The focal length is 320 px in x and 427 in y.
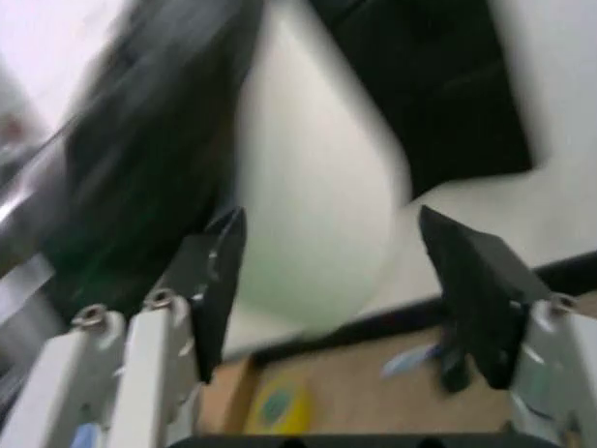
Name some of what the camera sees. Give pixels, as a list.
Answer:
- white trash bin [313, 212]

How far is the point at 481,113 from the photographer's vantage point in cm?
39.1

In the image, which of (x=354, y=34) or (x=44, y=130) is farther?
(x=44, y=130)

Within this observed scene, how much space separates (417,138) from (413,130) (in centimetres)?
1.1

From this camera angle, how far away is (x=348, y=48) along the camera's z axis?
0.431 m

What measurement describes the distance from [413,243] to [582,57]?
281 millimetres

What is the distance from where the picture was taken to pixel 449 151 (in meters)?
0.438

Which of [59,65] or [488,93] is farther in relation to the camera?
[59,65]

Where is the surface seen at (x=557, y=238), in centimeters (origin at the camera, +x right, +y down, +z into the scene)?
(38.3, 1.6, 45.8)

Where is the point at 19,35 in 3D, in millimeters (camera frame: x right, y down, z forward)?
(-586, -297, 653)

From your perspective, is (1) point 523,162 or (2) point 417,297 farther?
(2) point 417,297

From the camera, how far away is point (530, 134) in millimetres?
375

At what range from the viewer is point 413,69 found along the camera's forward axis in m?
0.413

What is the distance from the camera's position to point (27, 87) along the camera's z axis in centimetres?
71.0

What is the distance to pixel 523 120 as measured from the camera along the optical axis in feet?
1.215

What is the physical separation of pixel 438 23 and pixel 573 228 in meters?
0.303

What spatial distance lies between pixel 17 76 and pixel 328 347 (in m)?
0.840

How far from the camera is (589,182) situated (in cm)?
41.7
